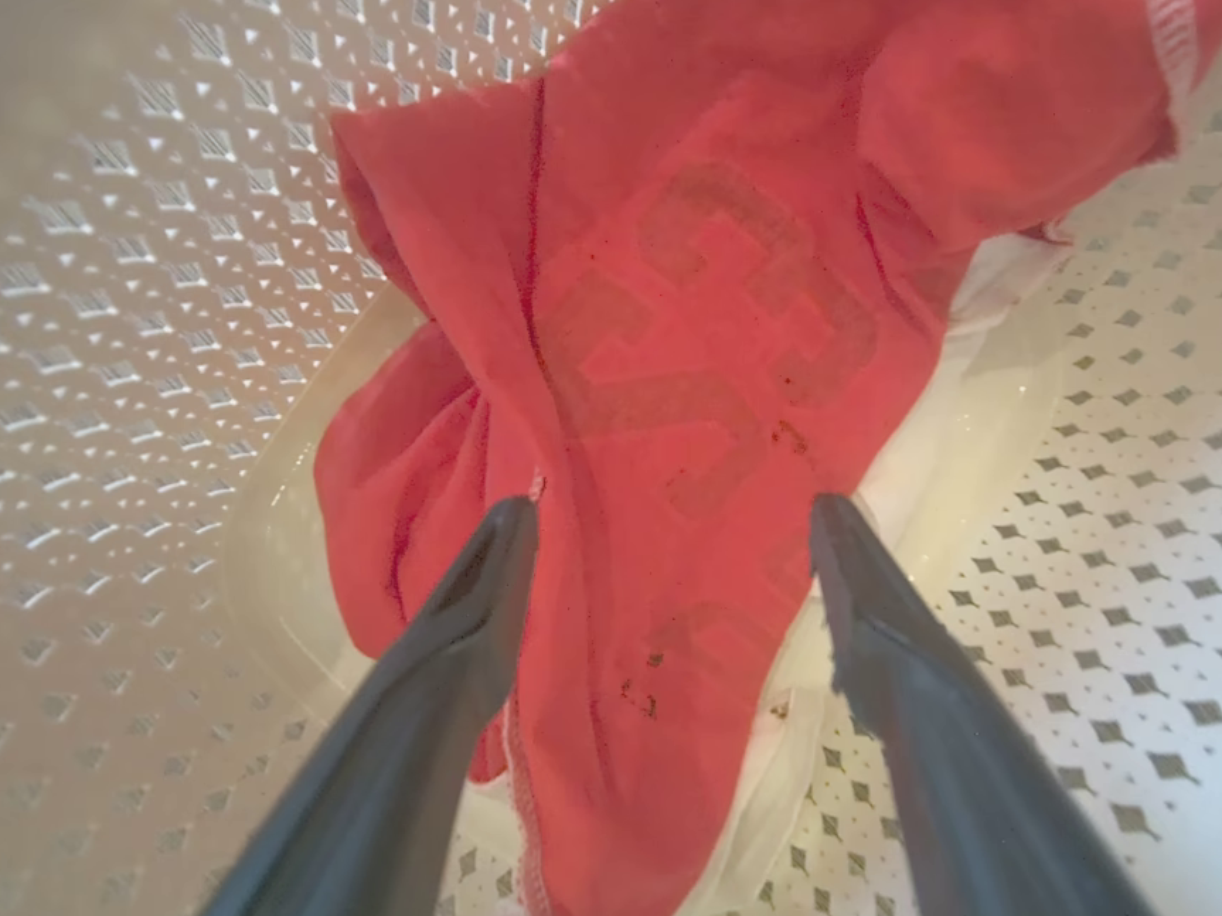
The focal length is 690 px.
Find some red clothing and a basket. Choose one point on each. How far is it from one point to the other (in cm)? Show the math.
Red clothing: pixel (700, 312), depth ~ 17.8 cm
Basket: pixel (1209, 511), depth ~ 15.2 cm
Gap in the image plane ~ 12.4 cm
Depth gap = 17.8 - 15.2 = 2.6 cm
Distance = sqrt(gap in the image plane**2 + depth gap**2) = sqrt(12.4**2 + 2.6**2) = 12.7 cm
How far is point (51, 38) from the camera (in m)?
0.092
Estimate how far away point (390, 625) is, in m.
0.200
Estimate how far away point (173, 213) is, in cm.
12.8
